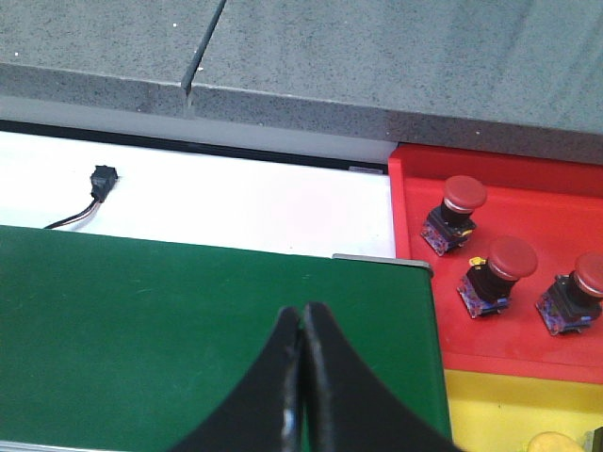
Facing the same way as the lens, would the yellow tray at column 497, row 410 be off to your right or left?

right

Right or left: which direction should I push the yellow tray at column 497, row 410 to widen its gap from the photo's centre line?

right

